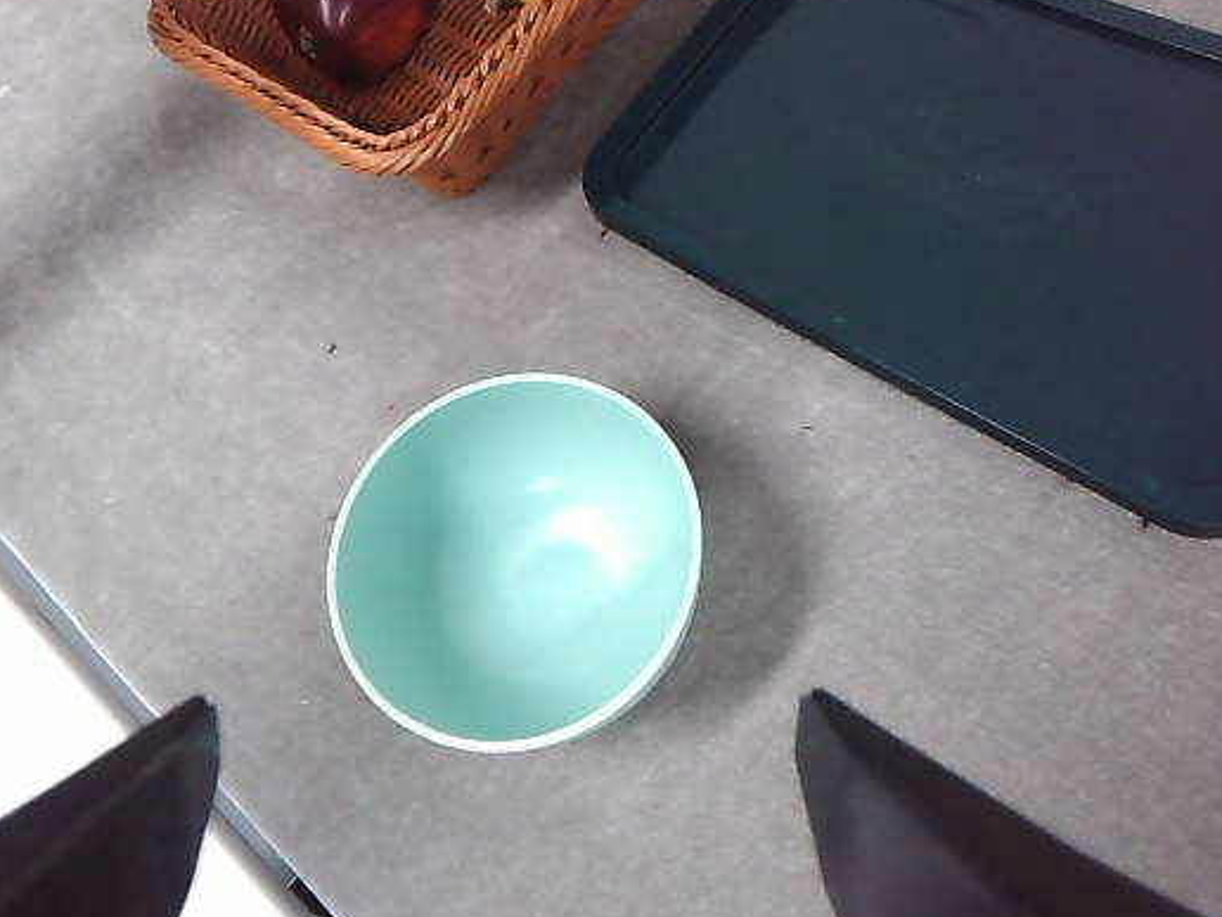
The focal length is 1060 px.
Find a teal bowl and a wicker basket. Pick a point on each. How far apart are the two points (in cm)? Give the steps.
Teal bowl: at (517, 546), depth ≈ 38.3 cm
Wicker basket: at (444, 119), depth ≈ 39.4 cm
Difference in the image plane ≈ 15.9 cm
Depth difference = 39.4 - 38.3 = 1.1 cm
Distance = √(difference in the image plane² + depth difference²) = √(15.9² + 1.1²) = 15.9 cm
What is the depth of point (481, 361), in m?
0.42
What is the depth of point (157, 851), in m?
0.10
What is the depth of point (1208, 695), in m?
0.30
